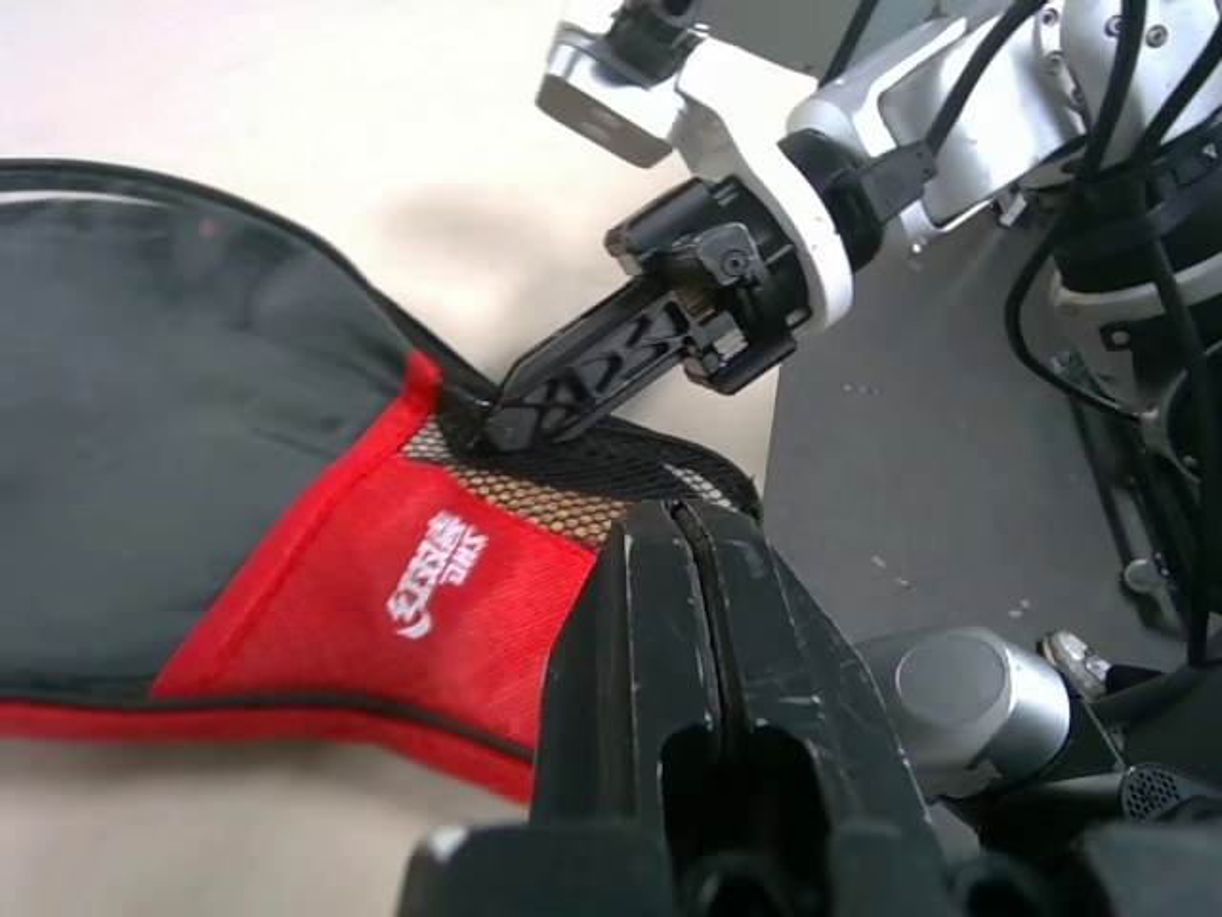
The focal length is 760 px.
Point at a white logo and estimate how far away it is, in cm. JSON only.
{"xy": [451, 545], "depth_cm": 20.8}
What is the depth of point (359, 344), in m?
0.245
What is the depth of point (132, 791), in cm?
15.8
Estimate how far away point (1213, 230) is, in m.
0.228
